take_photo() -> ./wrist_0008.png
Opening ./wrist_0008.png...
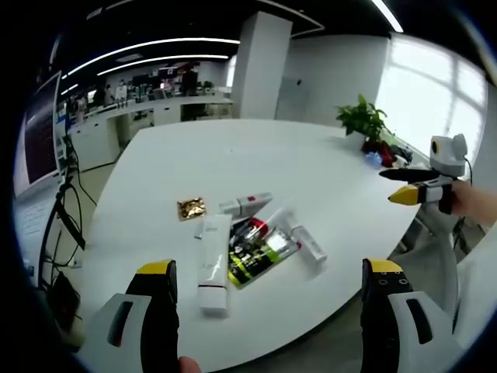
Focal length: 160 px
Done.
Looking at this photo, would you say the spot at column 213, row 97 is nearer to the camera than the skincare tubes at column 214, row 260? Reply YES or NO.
NO
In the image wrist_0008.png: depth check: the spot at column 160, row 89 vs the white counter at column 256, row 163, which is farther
the spot at column 160, row 89
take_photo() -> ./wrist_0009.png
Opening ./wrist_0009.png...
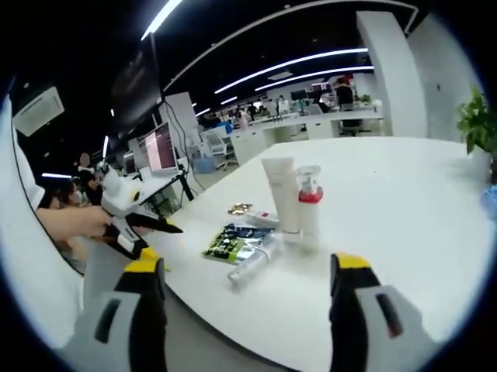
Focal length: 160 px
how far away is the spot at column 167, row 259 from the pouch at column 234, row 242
around 0.198 metres
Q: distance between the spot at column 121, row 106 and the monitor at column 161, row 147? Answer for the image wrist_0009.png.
around 0.382 metres
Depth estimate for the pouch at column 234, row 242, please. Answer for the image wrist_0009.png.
around 0.378 metres
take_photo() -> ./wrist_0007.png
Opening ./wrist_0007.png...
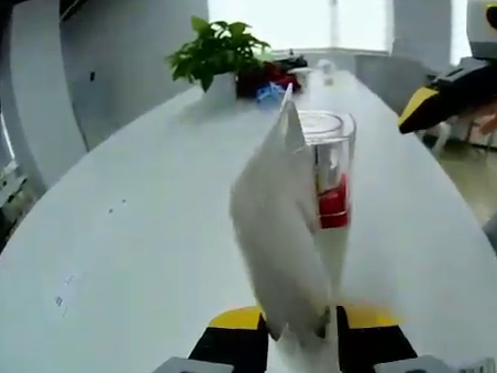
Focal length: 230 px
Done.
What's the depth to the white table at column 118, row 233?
around 0.331 metres
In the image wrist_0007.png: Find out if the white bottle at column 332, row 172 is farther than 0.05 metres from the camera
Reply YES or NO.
YES
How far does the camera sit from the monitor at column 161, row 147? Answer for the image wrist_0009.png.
around 0.704 metres
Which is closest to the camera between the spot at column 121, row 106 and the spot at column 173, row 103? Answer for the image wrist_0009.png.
the spot at column 121, row 106
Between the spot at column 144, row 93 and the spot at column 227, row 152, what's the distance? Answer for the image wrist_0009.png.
around 3.121 metres
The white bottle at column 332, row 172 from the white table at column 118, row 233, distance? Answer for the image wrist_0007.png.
around 0.348 metres
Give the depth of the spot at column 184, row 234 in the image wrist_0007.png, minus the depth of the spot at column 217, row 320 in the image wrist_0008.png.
0.128 metres
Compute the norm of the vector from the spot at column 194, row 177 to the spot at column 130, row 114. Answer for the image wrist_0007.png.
around 2.571 metres
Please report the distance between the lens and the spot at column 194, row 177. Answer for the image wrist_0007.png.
around 0.424 metres
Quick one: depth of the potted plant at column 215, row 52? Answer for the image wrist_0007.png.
around 0.766 metres
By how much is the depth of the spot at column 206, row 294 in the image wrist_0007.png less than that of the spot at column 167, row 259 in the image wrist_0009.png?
0.157 metres
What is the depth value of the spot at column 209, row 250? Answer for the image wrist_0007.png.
around 0.270 metres
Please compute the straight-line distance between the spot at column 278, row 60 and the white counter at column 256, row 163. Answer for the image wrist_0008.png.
around 2.689 metres
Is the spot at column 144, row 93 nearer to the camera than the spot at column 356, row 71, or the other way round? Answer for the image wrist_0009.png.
the spot at column 144, row 93
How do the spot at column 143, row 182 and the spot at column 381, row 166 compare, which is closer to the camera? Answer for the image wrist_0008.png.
the spot at column 143, row 182
